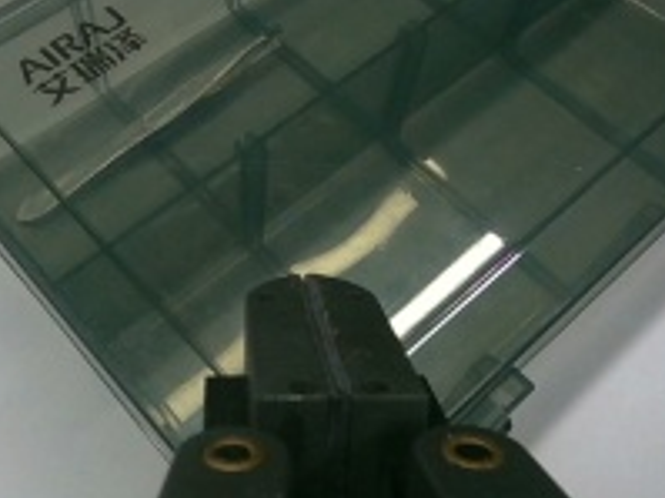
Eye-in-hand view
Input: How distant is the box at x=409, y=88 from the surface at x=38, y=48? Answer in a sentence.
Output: They're about 0.094 m apart.
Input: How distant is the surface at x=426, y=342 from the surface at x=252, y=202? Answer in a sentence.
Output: They're about 0.053 m apart.
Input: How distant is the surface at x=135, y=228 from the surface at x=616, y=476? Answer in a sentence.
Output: They're about 0.127 m apart.
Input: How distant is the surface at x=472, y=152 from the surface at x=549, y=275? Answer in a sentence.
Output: They're about 0.040 m apart.
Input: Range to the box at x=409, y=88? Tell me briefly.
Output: 0.193 m from the camera.
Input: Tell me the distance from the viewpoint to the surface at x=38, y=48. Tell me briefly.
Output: Around 0.175 m.
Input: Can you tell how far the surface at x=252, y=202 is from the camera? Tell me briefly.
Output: Looks like 0.171 m.
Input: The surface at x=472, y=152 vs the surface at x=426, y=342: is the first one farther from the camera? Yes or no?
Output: Yes
